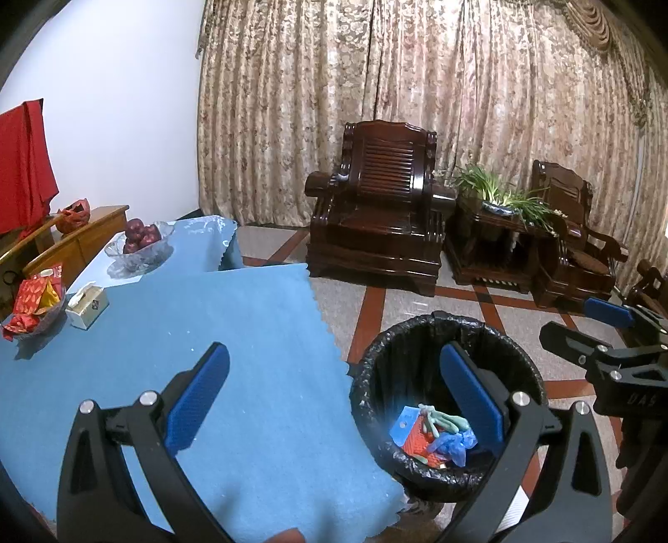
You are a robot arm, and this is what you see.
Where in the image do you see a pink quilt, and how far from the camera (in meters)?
I can't see the pink quilt here.
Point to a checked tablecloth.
This photo doesn't show any checked tablecloth.
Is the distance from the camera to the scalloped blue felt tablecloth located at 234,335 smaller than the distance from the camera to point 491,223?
Yes
